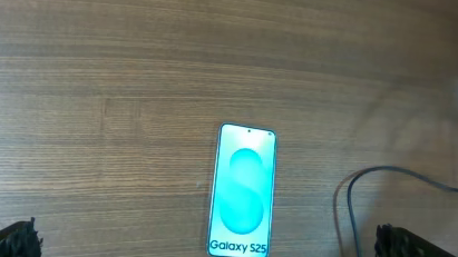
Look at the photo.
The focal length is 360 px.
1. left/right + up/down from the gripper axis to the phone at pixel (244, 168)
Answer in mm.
right by 34 mm; down by 162 mm
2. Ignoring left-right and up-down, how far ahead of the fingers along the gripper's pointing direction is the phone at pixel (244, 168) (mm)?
about 271 mm
